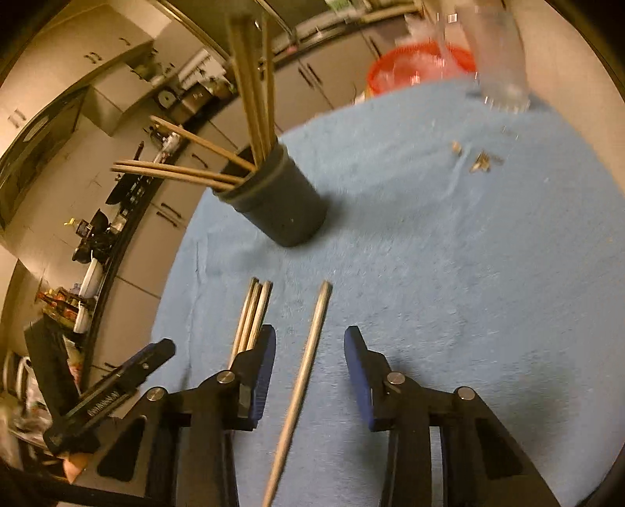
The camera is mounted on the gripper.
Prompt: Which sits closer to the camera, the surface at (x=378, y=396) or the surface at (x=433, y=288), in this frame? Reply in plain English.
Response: Between the surface at (x=433, y=288) and the surface at (x=378, y=396), the nearer to the camera turns out to be the surface at (x=378, y=396).

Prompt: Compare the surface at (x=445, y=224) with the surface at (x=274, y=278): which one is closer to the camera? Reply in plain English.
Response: Between the surface at (x=445, y=224) and the surface at (x=274, y=278), the lens is nearest to the surface at (x=445, y=224).

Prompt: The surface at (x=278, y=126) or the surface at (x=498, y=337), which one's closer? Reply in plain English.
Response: Comparing the surface at (x=498, y=337) and the surface at (x=278, y=126), the smaller distance from the camera belongs to the surface at (x=498, y=337).

